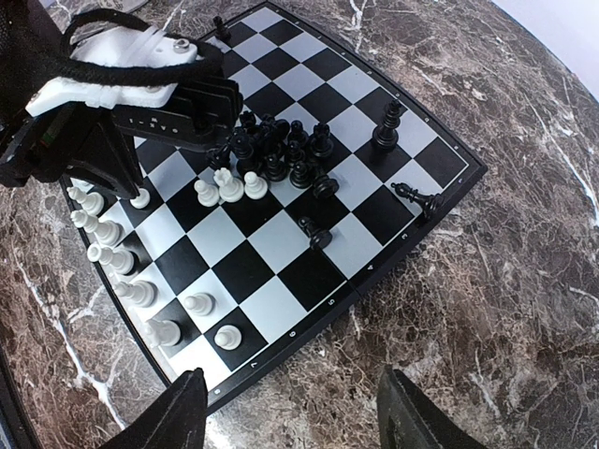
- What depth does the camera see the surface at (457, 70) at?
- Roughly 26.1 centimetres.
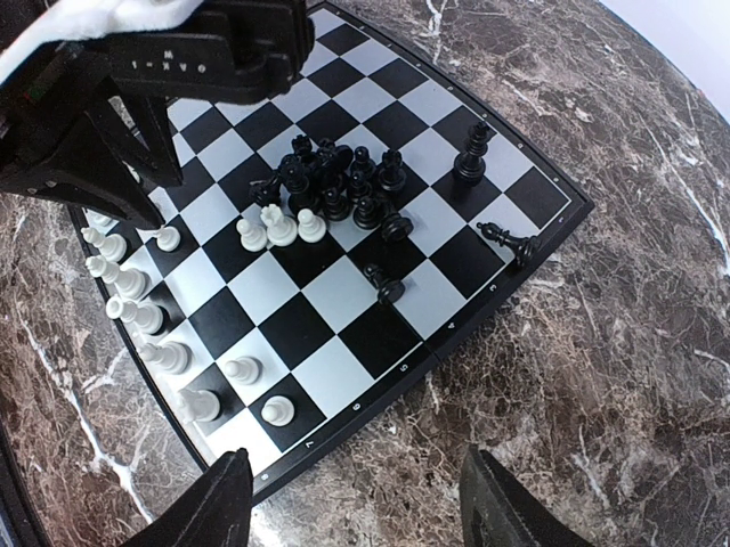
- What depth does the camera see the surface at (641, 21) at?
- Roughly 28.1 centimetres.
